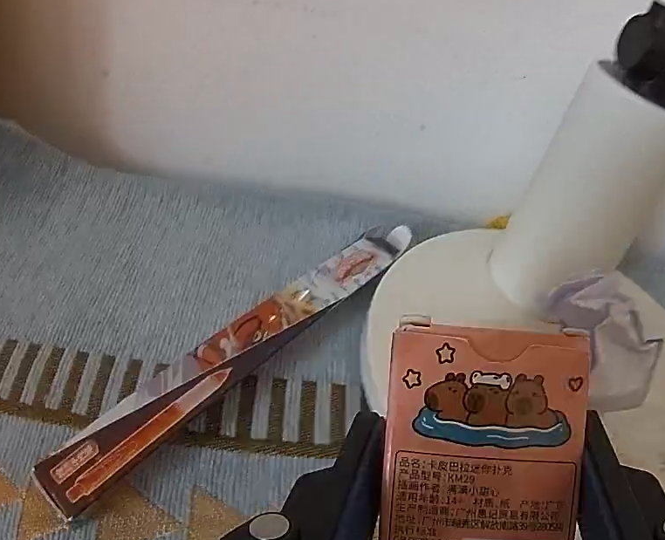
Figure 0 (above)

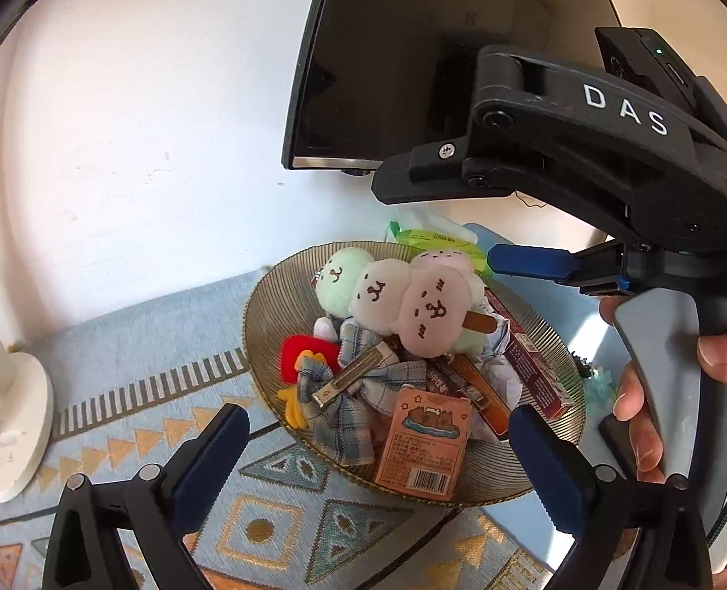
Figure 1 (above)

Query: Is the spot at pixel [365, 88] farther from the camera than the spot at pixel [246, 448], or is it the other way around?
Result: the spot at pixel [365, 88]
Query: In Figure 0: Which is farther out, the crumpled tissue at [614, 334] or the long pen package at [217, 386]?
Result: the long pen package
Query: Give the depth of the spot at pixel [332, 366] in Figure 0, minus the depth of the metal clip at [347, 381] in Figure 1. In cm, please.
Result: 4.6 cm
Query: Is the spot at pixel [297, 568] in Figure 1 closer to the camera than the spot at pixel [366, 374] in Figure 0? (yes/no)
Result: yes
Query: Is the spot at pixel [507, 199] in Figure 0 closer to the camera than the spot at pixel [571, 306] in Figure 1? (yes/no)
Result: yes
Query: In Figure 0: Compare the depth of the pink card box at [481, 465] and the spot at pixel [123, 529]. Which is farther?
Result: the spot at pixel [123, 529]
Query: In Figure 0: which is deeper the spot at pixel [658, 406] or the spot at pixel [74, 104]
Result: the spot at pixel [74, 104]
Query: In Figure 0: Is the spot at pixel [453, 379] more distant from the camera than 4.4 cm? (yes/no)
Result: yes
